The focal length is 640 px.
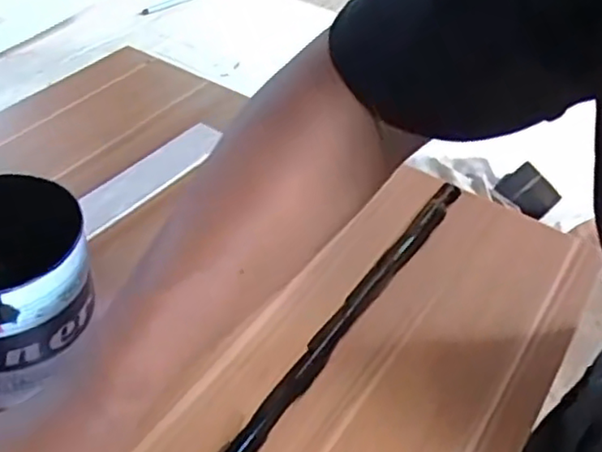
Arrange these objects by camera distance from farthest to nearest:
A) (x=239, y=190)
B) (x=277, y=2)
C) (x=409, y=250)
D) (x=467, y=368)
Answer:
(x=277, y=2)
(x=409, y=250)
(x=467, y=368)
(x=239, y=190)

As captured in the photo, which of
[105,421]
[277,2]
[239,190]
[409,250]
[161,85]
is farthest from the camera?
[277,2]

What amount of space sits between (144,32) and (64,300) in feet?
2.726

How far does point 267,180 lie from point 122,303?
0.327 feet

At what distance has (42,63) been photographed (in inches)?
39.96

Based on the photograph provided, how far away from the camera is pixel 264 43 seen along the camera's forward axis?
1157 mm

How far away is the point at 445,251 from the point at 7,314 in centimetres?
39.2

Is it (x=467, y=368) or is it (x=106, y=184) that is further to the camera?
(x=106, y=184)

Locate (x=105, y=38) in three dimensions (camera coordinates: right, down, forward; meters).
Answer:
(-0.344, -0.331, 1.091)

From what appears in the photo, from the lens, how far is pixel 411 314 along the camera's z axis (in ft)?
1.799

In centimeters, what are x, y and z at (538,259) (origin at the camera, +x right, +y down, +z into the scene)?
(21.6, 3.0, 61.7)

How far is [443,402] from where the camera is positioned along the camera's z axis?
0.485 meters

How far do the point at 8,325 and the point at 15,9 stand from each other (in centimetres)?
98.8

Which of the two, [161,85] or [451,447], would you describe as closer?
[451,447]

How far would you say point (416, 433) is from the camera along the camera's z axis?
1.523 ft

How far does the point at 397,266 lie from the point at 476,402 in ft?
0.471

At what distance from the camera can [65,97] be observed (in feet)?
2.475

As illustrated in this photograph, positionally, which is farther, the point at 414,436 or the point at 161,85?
the point at 161,85

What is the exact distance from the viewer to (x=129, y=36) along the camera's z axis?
111.7 centimetres

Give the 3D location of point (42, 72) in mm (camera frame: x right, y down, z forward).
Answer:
(-425, -253, 1011)

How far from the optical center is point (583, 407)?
0.432 meters

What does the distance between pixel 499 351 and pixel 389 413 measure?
0.365 feet

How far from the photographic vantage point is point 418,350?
1.702ft
